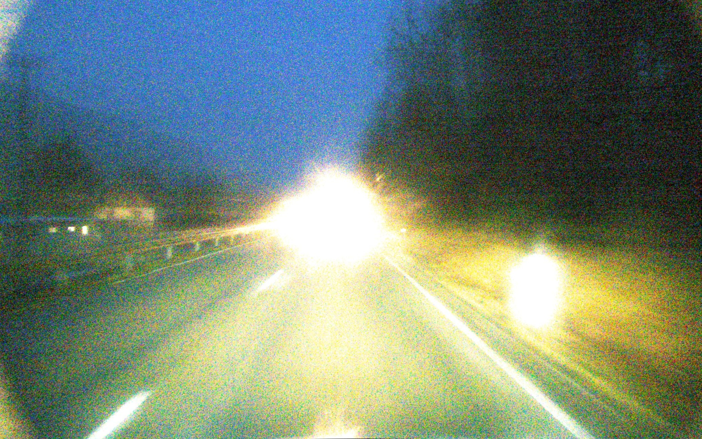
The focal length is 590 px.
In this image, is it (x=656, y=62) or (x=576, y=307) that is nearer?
(x=576, y=307)

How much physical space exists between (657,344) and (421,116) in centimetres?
2568

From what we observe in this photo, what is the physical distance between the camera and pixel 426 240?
1126 inches

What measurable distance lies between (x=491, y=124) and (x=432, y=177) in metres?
17.2

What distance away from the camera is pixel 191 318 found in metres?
8.67

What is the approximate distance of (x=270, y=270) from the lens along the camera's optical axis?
53.0 ft

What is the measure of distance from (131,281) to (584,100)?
42.1ft

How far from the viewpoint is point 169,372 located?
5.77 m

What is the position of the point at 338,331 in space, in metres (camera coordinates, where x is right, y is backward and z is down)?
(-0.25, -7.93, 1.48)

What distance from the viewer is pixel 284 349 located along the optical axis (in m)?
6.80

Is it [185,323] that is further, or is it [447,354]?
[185,323]

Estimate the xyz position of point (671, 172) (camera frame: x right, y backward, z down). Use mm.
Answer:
(6081, -11408, -804)

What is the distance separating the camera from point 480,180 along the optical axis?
3016cm

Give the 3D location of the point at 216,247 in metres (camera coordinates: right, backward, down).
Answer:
(-6.39, -27.00, 1.37)

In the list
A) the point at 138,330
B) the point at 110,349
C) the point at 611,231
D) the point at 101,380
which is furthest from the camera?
the point at 611,231

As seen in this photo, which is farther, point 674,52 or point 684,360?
point 674,52

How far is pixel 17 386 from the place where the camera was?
17.7 feet

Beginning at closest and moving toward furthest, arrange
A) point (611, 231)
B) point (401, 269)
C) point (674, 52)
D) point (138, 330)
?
point (138, 330)
point (674, 52)
point (611, 231)
point (401, 269)

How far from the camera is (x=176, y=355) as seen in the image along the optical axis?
21.4 feet

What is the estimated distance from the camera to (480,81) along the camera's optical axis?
2494 centimetres

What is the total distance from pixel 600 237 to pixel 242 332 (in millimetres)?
8786

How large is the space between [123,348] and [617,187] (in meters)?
12.1

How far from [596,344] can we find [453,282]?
602 centimetres
